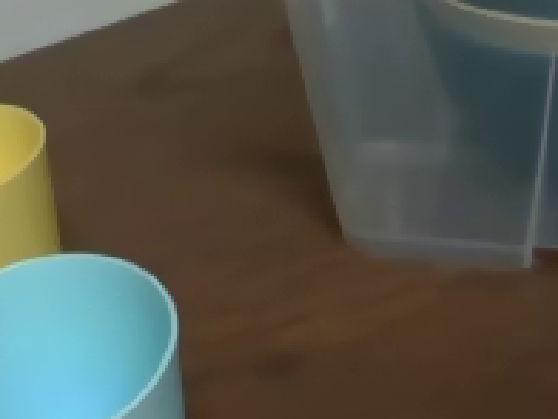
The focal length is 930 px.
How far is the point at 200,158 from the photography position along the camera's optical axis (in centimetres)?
47.0

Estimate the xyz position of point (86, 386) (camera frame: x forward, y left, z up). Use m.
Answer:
(0.298, 0.062, -0.057)

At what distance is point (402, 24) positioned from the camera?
321 millimetres

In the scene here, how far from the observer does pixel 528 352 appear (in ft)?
1.13

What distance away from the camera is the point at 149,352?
10.86 inches

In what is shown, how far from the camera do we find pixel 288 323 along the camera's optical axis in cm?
36.6

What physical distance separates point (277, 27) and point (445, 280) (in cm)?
25.7

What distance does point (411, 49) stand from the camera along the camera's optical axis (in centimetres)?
32.8

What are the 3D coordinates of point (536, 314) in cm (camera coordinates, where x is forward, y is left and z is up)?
(35.9, -8.6, -3.6)

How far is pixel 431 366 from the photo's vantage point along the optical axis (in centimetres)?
34.2

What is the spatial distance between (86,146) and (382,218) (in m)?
0.18

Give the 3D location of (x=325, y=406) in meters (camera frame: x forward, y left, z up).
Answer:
(0.331, -0.013, -0.066)

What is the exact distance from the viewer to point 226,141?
480 mm

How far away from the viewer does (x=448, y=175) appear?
365 millimetres

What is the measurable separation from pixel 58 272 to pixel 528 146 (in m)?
0.17
